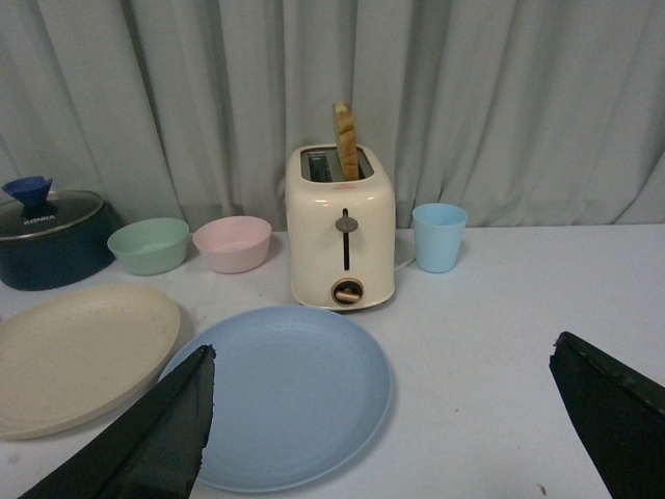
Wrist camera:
(1) left or right of the jaws: the blue plate at (303, 379)
Solution: It's left for the blue plate at (303, 379).
(2) How far past the fingertips, in the pointing direction, is the blue plate at (303, 379)?
Solution: That'd be 23.1 cm.
